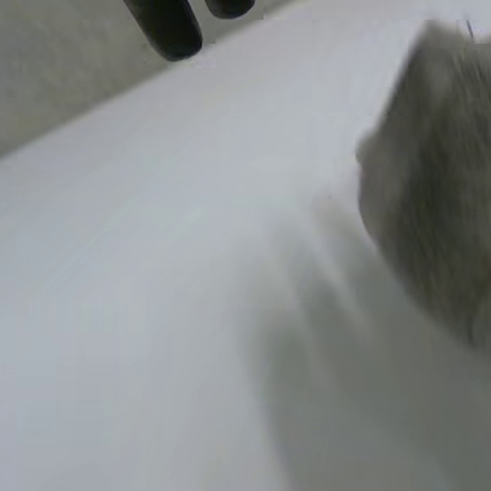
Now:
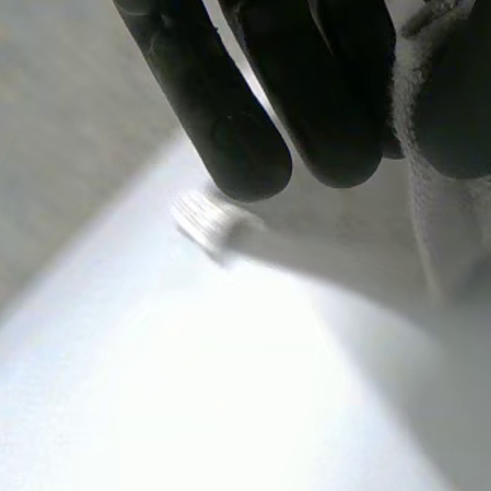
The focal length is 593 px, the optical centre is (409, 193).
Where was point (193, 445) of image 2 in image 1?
[146, 397]
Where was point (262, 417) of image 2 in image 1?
[224, 394]
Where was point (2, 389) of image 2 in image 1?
out of view
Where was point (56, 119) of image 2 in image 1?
[77, 3]
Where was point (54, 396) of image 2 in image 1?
[6, 290]
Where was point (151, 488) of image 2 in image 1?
[92, 426]
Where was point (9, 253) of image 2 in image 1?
out of view
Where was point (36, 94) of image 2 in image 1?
out of view
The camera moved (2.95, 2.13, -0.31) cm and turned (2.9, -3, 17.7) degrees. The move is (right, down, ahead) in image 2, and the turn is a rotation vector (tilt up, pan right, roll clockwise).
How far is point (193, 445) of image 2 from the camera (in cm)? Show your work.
Same point in image 1: (146, 397)
Lens distortion: small
Without the rotation = (146, 397) rotated by (-2.9, 3, -17.7) degrees = (255, 493)
Disparity in x = 255 - 193 = 62 px
Pixels from centre = 255 - 409 = -154 px
Depth = (focal length × move right - pixels from centre × move ahead) / disparity = (593 × 2.95 - (-154) × (-0.31)) / 62 = (1749.35 - 47.74) / 62 = 1701.61 / 62 = 27.4 cm
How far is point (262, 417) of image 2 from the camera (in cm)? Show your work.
Same point in image 1: (224, 394)
Lens distortion: small
Without the rotation = (224, 394) rotated by (-2.9, 3, -17.7) degrees = (328, 468)
Disparity in x = 328 - 262 = 66 px
Pixels from centre = 328 - 409 = -81 px
Depth = (focal length × move right - pixels from centre × move ahead) / disparity = (593 × 2.95 - (-81) × (-0.31)) / 66 = (1749.35 - 25.11) / 66 = 1724.24 / 66 = 26.1 cm
